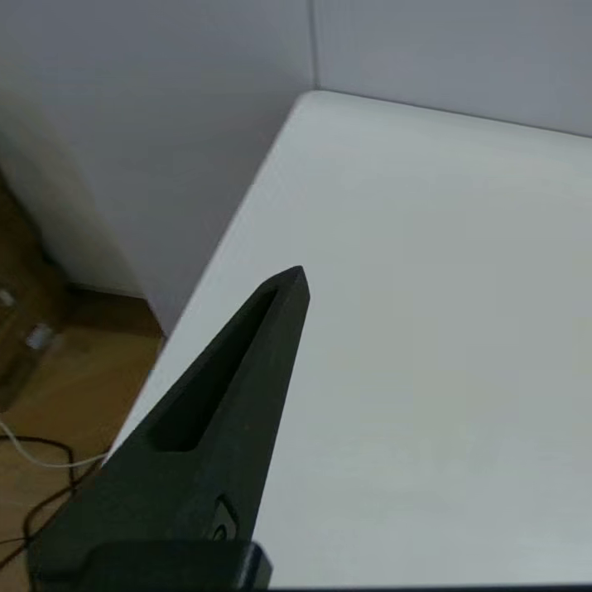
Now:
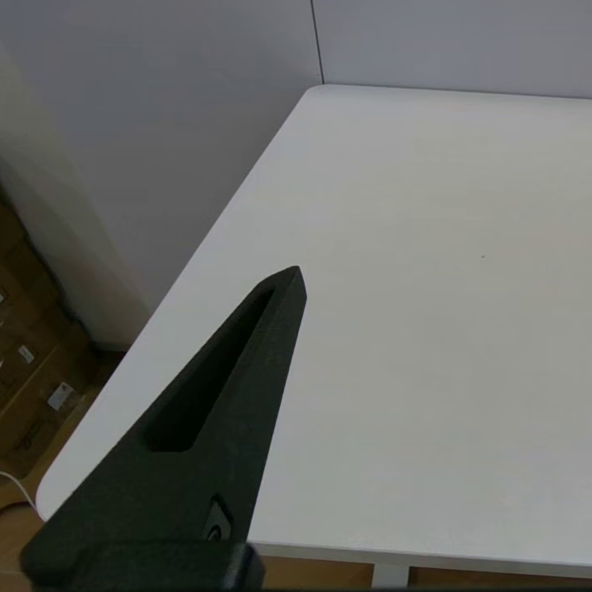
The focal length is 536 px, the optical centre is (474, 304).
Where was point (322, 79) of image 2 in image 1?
[316, 84]
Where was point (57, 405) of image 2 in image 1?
[36, 345]
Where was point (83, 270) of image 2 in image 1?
[63, 219]
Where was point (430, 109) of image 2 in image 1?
[420, 135]
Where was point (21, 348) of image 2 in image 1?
[0, 292]
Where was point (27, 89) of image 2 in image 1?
[10, 49]
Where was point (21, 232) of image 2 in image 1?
[0, 179]
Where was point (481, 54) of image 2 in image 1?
[475, 81]
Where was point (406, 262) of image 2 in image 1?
[384, 320]
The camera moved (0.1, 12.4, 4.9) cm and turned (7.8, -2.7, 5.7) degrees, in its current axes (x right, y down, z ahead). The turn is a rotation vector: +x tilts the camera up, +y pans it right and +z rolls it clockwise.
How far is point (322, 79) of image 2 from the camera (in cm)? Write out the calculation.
Same point in image 1: (316, 84)
Lens distortion: small
With the camera's turn undone = (316, 84) rotated by (-7.8, 2.7, -5.7) degrees = (333, 182)
Disparity in y = 182 - 79 = 103 px
Pixels from centre = 182 - 304 = -122 px
Depth = (focal length × move down - pixels from centre × move ahead) / disparity = (536 × 12.4 - (-122) × 4.9) / 103 = (6646.4 - (-597.8)) / 103 = 7244.2 / 103 = 70.3 cm
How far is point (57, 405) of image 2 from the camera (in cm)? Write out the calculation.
Same point in image 1: (36, 345)
Lens distortion: too large to triangulate
Depth ≈ 111.8 cm
